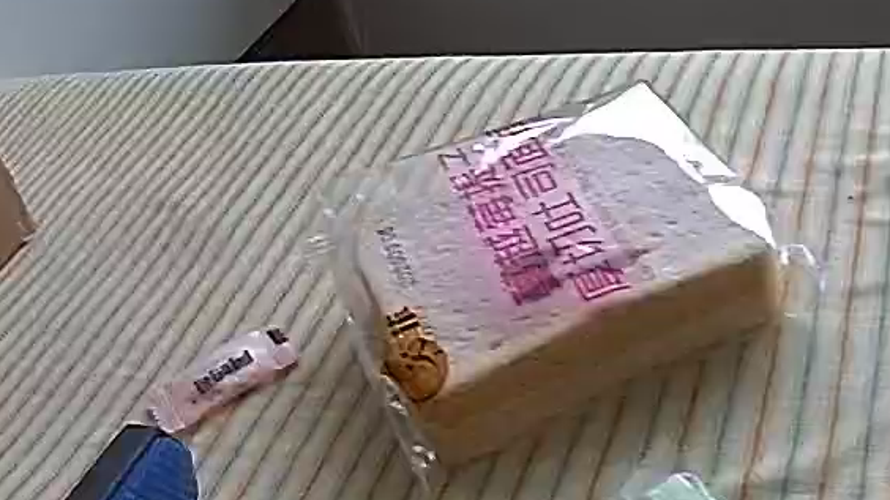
Do you know how wide the bagged bread pack at pixel 562,276 is in inches? Write "N/A" for anything that's not in the picture. Answer: roughly 4.4 inches
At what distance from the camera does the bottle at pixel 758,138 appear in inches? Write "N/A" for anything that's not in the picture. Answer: N/A
Can the camera see the small pink wrapped bar right now? Answer yes or no. Answer: yes
